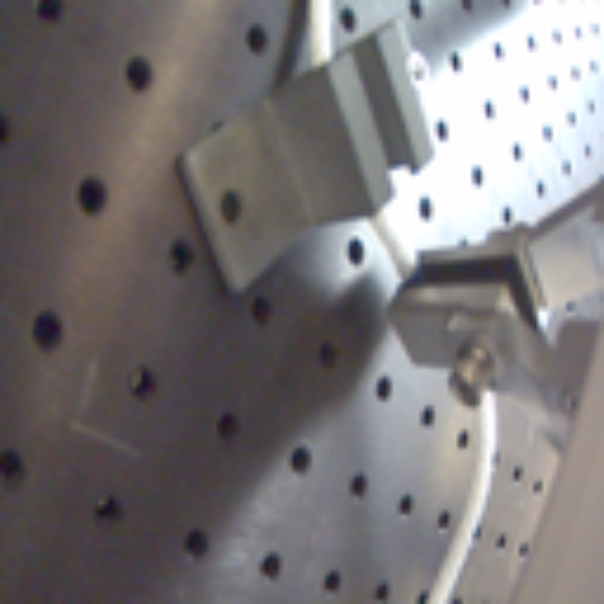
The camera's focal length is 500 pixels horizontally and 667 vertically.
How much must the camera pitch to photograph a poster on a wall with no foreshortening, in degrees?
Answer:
About 54 degrees.
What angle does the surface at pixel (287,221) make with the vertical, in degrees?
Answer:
About 88 degrees.
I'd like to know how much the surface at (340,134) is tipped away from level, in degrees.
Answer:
About 89 degrees.
